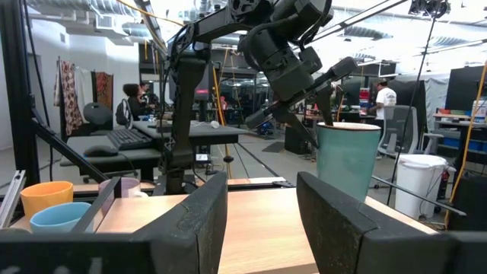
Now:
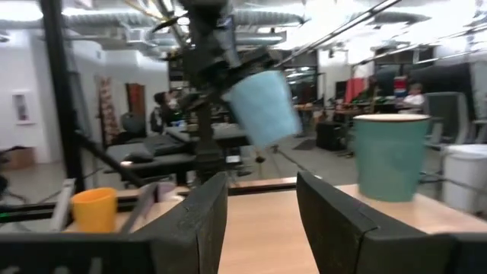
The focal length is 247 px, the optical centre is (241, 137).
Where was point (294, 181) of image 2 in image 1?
[260, 182]
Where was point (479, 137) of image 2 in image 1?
[426, 148]
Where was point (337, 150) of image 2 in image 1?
[303, 153]
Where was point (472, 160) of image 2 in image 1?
[420, 169]
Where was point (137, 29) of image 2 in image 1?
[107, 15]
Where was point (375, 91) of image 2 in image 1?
[341, 100]
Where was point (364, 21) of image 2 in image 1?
[335, 33]
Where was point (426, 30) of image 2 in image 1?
[389, 47]
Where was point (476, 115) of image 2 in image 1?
[427, 128]
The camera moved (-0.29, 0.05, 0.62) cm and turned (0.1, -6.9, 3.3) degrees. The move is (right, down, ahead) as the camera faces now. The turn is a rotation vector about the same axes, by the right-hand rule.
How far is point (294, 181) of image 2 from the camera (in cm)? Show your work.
Match in image 1: (260, 182)
Lens distortion: small
Corrected for the turn = (260, 182) rotated by (-0.1, 6.9, -3.3) degrees = (293, 181)
Disparity in x = 293 - 294 = -1 px, too small to triangulate
Depth by eye ≈ 83.8 cm
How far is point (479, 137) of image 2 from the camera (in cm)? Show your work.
Match in image 1: (426, 148)
Lens distortion: small
Corrected for the turn = (426, 148) rotated by (-0.1, 6.9, -3.3) degrees = (478, 137)
Disparity in x = 478 - 479 = -1 px, too small to triangulate
Depth by eye ≈ 260.4 cm
